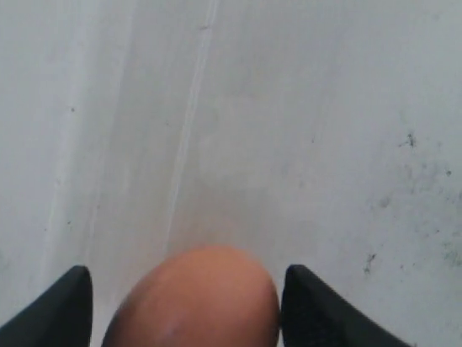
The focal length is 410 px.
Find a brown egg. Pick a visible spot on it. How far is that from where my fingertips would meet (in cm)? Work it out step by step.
Where the fingertips would meet: pixel (189, 294), depth ~ 12.0 cm
Brown egg: pixel (191, 337), depth ~ 9.9 cm
Ahead = object depth - fingertip depth = 9.9 - 12.0 = -2.1 cm
Right of the fingertips ~ 0.1 cm
Down from the fingertips ~ 0.5 cm
Distance = sqrt(ahead**2 + right**2 + down**2) = sqrt((-2.1)**2 + 0.1**2 + 0.5**2) = 2.2 cm
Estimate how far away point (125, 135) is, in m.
0.135
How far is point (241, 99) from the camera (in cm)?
13.7
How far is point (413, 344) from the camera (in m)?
0.151
